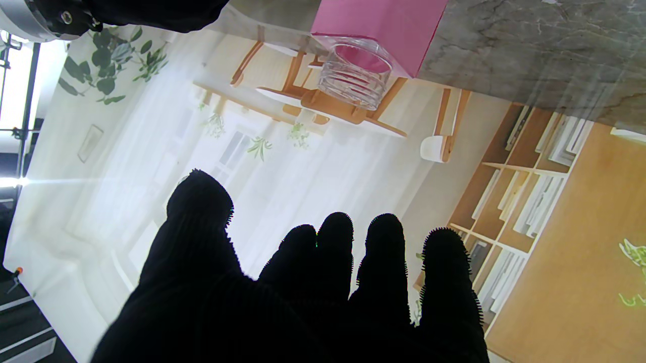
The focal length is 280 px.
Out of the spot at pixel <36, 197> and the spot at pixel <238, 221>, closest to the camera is the spot at pixel <238, 221>.
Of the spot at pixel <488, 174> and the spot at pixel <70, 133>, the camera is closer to the spot at pixel <488, 174>.
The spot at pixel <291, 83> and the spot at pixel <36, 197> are 111.8 cm apart.
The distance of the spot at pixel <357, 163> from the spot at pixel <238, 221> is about 29.9 cm.
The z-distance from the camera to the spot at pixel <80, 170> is 95.5 cm.
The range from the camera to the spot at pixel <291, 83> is 67.5 cm.
